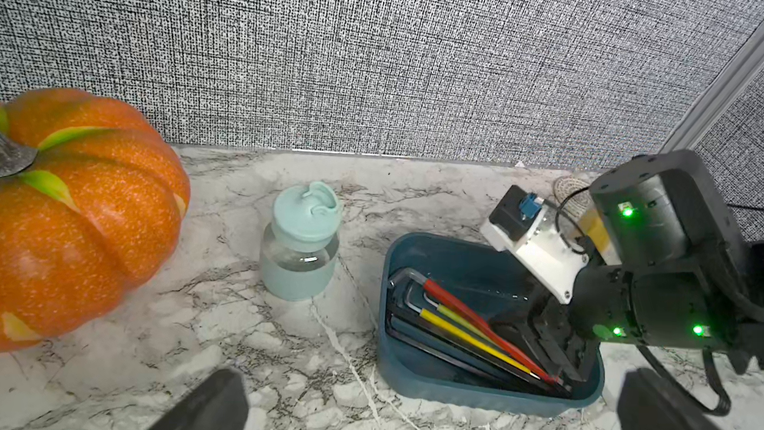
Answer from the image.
Prompt: The pumpkin, left or right of the fingertips, and how much?
Response: Left by 285 millimetres

Prompt: How far ahead of your fingertips is the pumpkin, counting only the way the gripper faces?
Response: 172 millimetres

